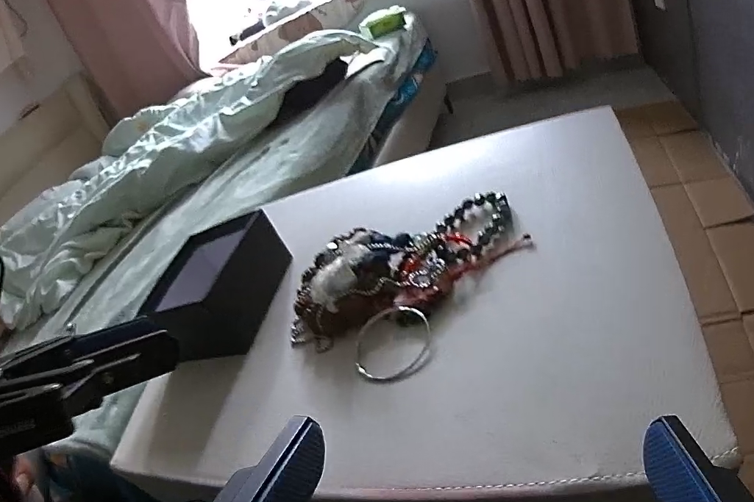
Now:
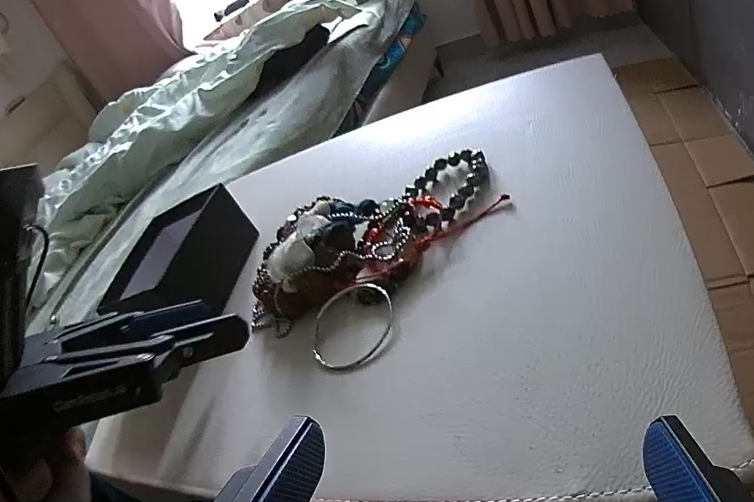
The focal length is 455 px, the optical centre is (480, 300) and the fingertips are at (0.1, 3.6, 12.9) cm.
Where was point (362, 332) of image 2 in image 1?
[402, 349]
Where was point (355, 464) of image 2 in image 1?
[398, 455]
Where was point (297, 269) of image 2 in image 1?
[341, 291]
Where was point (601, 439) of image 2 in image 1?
[611, 434]
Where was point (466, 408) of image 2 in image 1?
[496, 410]
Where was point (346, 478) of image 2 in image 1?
[388, 467]
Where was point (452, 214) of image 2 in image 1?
[480, 250]
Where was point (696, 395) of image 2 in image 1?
[692, 407]
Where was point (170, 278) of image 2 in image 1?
[214, 293]
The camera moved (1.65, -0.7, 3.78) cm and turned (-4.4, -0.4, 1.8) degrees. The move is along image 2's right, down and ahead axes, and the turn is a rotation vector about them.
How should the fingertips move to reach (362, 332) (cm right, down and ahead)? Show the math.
Same point in image 1: (402, 349)
Lens distortion: small
Without the rotation = (402, 349) rotated by (4.4, 0.4, -1.8) degrees = (407, 316)
Shift in x = 407 - 362 = 45 px
Pixels from centre = 407 - 480 = -73 px
Depth = (focal length × move right - pixels from centre × move ahead) / shift = (455 × 1.65 - (-73) × 3.78) / 45 = (750.75 - (-275.94)) / 45 = 1026.69 / 45 = 22.8 cm
Right of the camera = (x - centre x) × depth / focal length = (362 - 480) × 22.8 / 455 = -5.9 cm
Down from the camera = (y - centre y) × depth / focal length = (332 - 300) × 22.8 / 455 = 1.6 cm
From the fingertips = (right, down, depth) - fingertips = (-5.9, 1.6, 22.8) - (0.1, 3.6, 12.9) = (-6.0, -2.0, 9.9) cm
Between the fingers? no
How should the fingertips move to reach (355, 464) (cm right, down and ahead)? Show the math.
Same point in image 1: (398, 455)
Lens distortion: too large to triangulate
Estimated depth ≈ 17.3 cm
Right of the camera ≈ -5.1 cm
Down from the camera ≈ 6.7 cm
From the fingertips = (right, down, depth) - fingertips = (-5.1, 6.7, 17.3) - (0.1, 3.6, 12.9) = (-5.2, 3.1, 4.4) cm
Between the fingers? no
